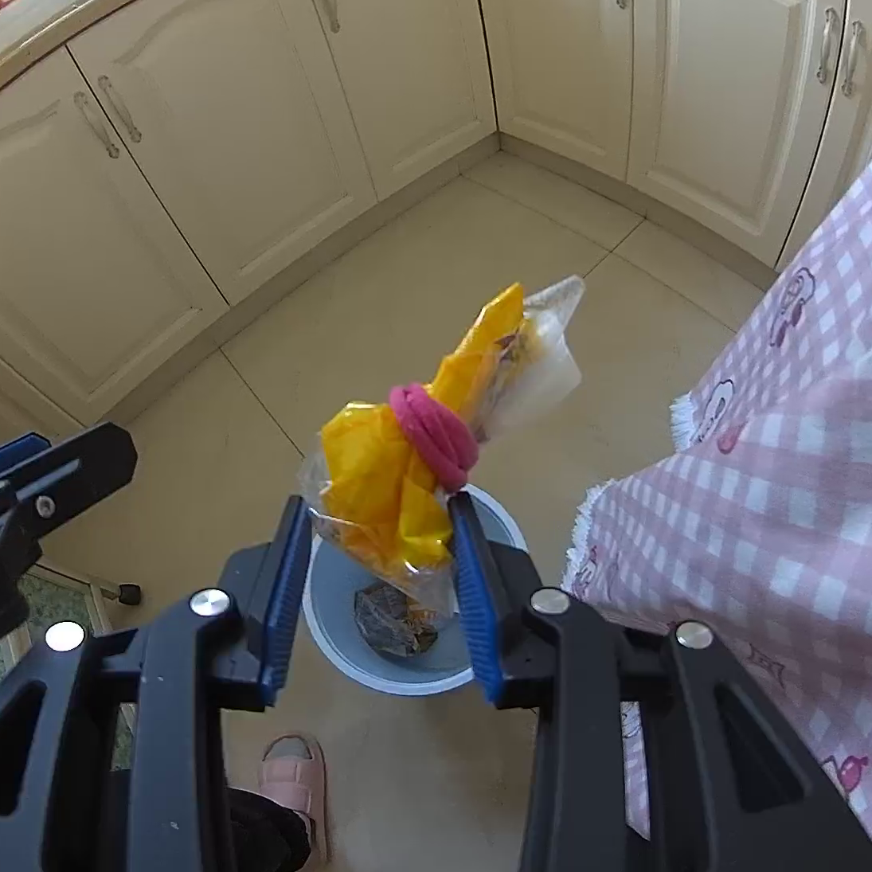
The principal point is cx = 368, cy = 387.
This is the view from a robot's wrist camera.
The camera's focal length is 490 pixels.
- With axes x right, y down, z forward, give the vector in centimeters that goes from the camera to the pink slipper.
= -12.3, 58.7, 54.3
